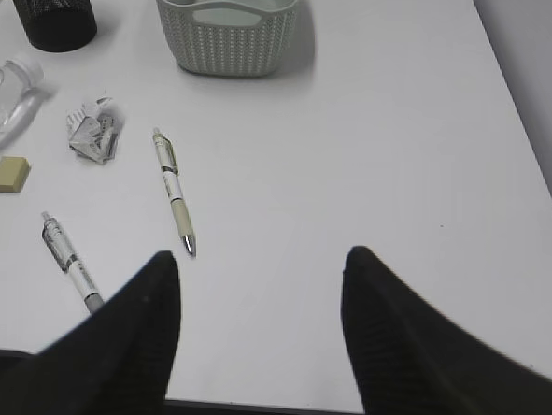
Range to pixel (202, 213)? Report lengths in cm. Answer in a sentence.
The camera is separated from pixel (202, 213) by 40.4 cm.

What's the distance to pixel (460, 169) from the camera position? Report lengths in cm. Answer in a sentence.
The z-distance from the camera to pixel (460, 169) is 45.5 cm.

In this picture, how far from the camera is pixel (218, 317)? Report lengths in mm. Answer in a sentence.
The depth of pixel (218, 317) is 353 mm.

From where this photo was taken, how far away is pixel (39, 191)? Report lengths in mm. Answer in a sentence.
From where the picture was taken, pixel (39, 191) is about 405 mm away.

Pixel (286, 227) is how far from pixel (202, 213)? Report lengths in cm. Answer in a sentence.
From pixel (202, 213) to pixel (286, 227) it is 7.5 cm.

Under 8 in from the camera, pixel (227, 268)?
no

